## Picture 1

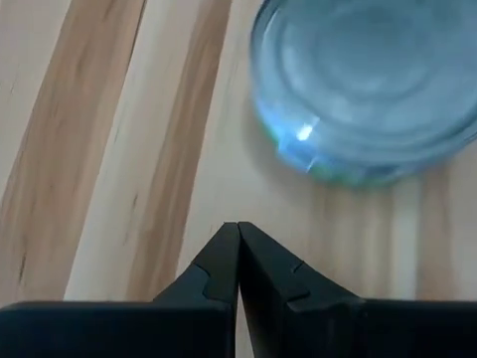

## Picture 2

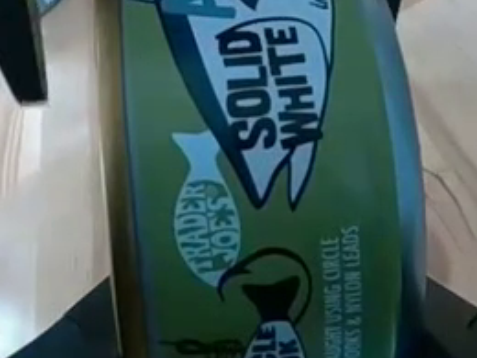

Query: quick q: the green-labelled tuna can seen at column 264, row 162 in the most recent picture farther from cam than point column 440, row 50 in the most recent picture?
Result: No.
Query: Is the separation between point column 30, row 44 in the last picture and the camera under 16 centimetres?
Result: Yes.
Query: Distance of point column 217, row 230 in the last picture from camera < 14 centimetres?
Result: Yes.
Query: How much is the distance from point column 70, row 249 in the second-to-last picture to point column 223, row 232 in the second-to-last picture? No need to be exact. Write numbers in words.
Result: Eight centimetres.
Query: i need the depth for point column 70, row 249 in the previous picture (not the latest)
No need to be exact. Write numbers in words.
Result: Thirteen centimetres.
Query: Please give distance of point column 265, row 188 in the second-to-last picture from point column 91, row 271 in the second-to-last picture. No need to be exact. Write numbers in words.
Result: Eight centimetres.
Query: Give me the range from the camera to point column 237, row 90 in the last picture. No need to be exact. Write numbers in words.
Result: Six centimetres.
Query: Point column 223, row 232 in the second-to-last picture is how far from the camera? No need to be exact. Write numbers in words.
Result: Ten centimetres.
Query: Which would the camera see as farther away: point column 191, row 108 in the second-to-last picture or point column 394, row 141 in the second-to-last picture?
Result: Point column 191, row 108 in the second-to-last picture.
